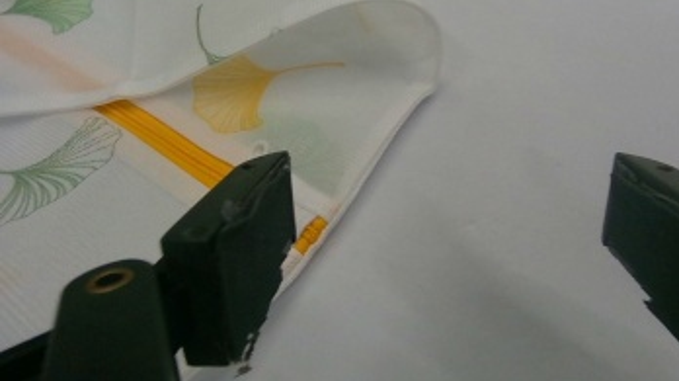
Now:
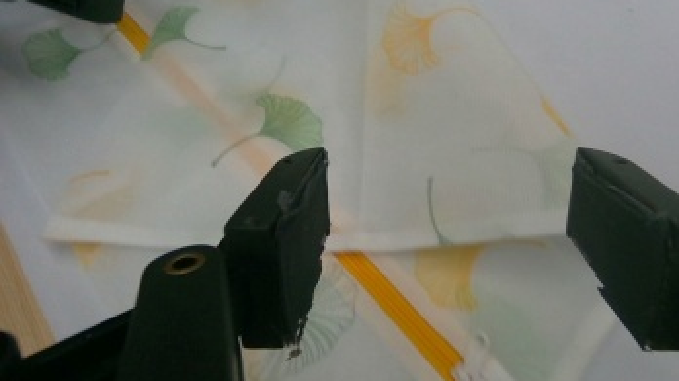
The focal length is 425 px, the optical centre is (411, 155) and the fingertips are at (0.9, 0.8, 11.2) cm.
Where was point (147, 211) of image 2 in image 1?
out of view
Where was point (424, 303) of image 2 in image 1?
[201, 133]
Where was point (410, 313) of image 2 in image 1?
[184, 144]
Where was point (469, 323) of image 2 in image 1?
[251, 139]
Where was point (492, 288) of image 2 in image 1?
[282, 107]
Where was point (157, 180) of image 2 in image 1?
out of view
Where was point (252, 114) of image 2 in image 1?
out of view
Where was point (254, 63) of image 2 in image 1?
out of view
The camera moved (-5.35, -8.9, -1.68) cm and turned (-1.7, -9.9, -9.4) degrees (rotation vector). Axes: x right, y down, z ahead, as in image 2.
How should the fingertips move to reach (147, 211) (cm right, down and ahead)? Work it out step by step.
Same point in image 1: out of view, so can't triangulate
Depth ~ 22.0 cm
Right of the camera = (x - centre x) * depth / focal length = (147 - 411) * 22.0 / 425 = -13.7 cm
Down from the camera = (y - centre y) * depth / focal length = (211 - 155) * 22.0 / 425 = 2.9 cm
From the fingertips = (right, down, depth) - fingertips = (-13.7, 2.9, 22.0) - (0.9, 0.8, 11.2) = (-14.6, 2.1, 10.8) cm
Would the fingertips close on that exact spot? no
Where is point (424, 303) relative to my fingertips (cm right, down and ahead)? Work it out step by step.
Same point in image 1: (201, 133)
Lens distortion: small
Without the rotation = (201, 133) rotated by (1.7, 9.9, 9.4) degrees = (292, 96)
Disparity in y = 96 - 303 = -207 px
Pixels from centre = 96 - 155 = -59 px
Depth = (focal length * move down - pixels from centre * move ahead) / disparity = (425 * (-8.9) - (-59) * (-1.68)) / (-207) = (-3782.5 - 99.12) / (-207) = -3881.62 / (-207) = 18.8 cm
Right of the camera = (x - centre x) * depth / focal length = (424 - 411) * 18.8 / 425 = 0.6 cm
Down from the camera = (y - centre y) * depth / focal length = (303 - 155) * 18.8 / 425 = 6.5 cm
From the fingertips = (right, down, depth) - fingertips = (0.6, 6.5, 18.8) - (0.9, 0.8, 11.2) = (-0.3, 5.7, 7.6) cm
Would the fingertips close on that exact spot? no
